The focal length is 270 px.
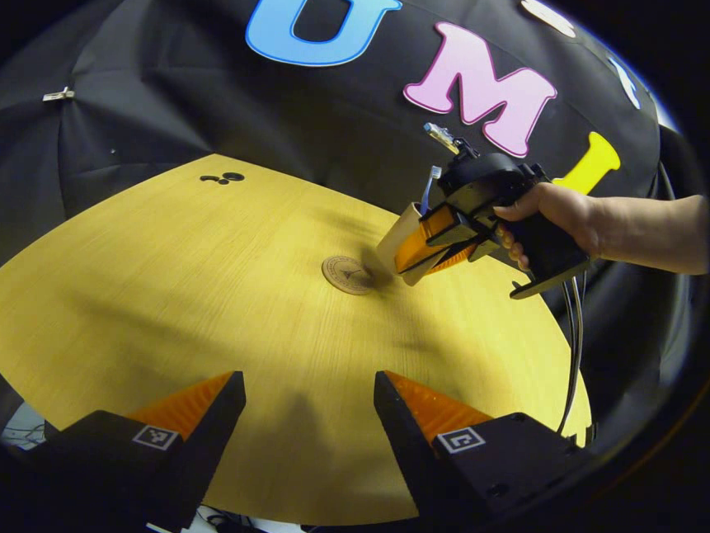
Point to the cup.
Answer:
(395, 242)

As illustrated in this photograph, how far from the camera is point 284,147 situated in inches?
23.45

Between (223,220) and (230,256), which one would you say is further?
(223,220)

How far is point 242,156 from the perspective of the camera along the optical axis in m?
0.617

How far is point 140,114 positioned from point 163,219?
44.4 centimetres

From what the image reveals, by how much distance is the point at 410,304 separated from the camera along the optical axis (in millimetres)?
400

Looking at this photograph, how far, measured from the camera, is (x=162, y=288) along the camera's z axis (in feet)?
0.767

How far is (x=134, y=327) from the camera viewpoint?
0.180 m

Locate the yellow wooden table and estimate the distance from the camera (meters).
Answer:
(182, 288), 0.247 meters

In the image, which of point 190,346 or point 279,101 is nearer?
point 190,346

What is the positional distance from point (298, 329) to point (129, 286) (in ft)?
0.663

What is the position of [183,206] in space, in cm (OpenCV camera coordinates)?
(-28.8, -11.7, 36.8)

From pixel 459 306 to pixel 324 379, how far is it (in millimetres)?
305

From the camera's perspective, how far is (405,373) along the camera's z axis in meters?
0.281

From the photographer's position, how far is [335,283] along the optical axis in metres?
0.368

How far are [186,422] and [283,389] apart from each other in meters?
0.146

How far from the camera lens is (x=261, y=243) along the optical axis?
377 mm

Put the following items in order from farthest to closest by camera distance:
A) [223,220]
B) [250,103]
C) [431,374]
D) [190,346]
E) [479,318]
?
1. [250,103]
2. [479,318]
3. [223,220]
4. [431,374]
5. [190,346]

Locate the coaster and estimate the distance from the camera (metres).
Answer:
(349, 274), 0.401 metres

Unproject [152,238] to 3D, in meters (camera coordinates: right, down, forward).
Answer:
(-0.274, -0.044, 0.282)
